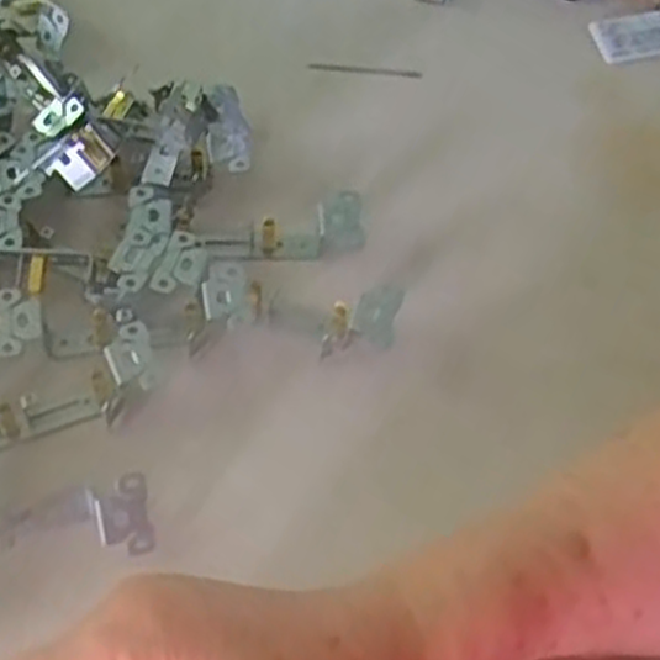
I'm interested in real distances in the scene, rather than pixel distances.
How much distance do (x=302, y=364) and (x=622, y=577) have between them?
0.165 metres

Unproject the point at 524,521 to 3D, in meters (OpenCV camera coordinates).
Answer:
(0.062, 0.061, 0.311)

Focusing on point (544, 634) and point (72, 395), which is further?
point (72, 395)

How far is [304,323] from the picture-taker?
0.436m

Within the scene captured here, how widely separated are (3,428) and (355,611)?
0.186 meters

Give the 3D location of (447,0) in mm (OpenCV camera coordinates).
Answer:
(67, -188, 549)

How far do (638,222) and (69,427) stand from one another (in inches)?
11.27

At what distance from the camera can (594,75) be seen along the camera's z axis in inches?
21.18

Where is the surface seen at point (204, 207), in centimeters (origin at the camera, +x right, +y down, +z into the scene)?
(-6.1, -5.9, 46.1)

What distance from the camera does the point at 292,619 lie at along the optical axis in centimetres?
26.4

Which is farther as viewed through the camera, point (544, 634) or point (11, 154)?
point (11, 154)

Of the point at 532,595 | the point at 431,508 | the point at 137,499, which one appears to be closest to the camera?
the point at 532,595

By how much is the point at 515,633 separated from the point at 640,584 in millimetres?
49

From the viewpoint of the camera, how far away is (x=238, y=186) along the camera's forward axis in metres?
0.465

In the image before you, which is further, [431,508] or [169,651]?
[431,508]

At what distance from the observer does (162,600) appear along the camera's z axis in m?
0.254

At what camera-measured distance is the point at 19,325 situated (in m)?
0.393

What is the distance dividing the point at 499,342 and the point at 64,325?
0.636 feet

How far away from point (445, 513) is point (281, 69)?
260 millimetres

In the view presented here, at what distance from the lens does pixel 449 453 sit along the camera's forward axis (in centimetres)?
41.0

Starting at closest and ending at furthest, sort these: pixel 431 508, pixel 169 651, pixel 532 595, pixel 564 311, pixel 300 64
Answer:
pixel 169 651 → pixel 532 595 → pixel 431 508 → pixel 564 311 → pixel 300 64

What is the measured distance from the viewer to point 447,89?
19.90 inches

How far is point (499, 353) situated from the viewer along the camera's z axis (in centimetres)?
43.0
